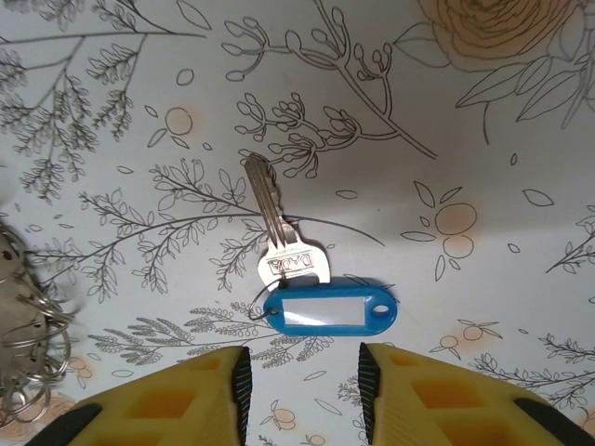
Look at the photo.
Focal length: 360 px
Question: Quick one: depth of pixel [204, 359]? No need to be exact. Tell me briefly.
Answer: Measured from the camera, pixel [204, 359] is 3 inches away.

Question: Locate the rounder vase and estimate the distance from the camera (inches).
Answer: No rounder vase in view, so I can't say.

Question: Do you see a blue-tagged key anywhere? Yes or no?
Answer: Yes

